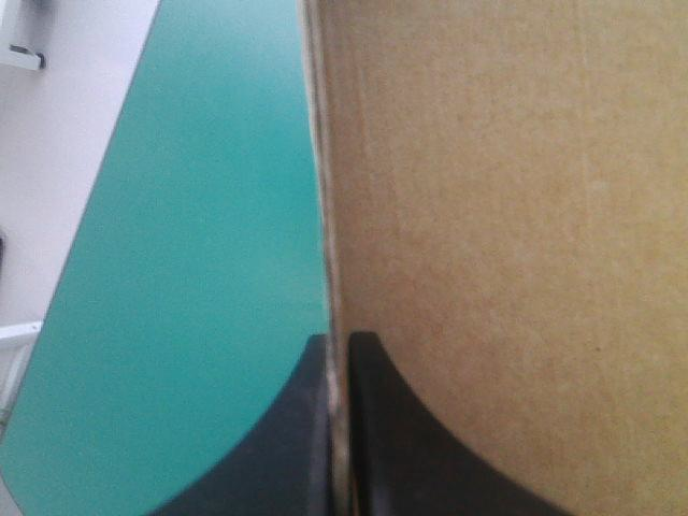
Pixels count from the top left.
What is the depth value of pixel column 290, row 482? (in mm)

It's roughly 65 mm from the lens.

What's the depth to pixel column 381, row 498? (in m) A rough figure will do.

I'd say 0.06 m.

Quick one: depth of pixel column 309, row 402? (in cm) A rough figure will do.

The camera is 9 cm from pixel column 309, row 402.

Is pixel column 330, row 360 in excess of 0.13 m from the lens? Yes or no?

No.

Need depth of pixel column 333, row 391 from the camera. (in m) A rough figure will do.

I'd estimate 0.09 m.

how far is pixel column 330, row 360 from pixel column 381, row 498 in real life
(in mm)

About 41 mm.

